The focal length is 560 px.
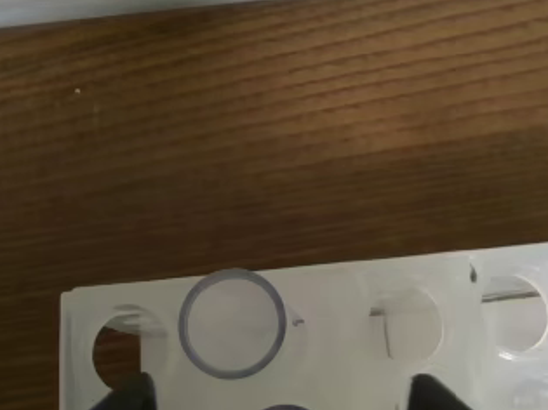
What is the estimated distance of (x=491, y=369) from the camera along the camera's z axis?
127 mm

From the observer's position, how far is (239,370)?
0.119 metres

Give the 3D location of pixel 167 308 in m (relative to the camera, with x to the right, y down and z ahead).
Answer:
(-0.024, 0.023, 0.126)

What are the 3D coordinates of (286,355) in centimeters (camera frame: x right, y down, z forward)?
(0.3, 3.2, 12.1)

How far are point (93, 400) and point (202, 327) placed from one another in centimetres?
2.9

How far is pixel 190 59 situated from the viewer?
250mm

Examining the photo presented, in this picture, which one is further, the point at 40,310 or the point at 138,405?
the point at 40,310

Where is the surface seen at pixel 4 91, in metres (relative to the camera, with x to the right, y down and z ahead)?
(-0.117, -0.049, 0.244)

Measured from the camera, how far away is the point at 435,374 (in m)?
0.126

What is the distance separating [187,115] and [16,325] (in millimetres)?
108

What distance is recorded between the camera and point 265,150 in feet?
0.779

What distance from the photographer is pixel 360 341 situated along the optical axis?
123 millimetres

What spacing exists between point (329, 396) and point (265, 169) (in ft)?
0.421

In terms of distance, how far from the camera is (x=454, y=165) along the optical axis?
237mm

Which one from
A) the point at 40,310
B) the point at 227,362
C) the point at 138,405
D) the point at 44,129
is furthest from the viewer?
the point at 44,129

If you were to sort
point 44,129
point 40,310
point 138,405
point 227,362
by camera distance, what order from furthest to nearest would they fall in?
point 44,129 > point 40,310 > point 227,362 > point 138,405

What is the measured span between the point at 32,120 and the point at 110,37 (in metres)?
0.051

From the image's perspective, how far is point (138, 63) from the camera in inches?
9.81

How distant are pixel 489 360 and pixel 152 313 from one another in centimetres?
7.7

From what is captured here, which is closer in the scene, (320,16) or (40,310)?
(40,310)

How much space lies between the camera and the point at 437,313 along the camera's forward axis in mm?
126

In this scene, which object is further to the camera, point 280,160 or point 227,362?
point 280,160

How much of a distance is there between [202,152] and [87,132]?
50mm
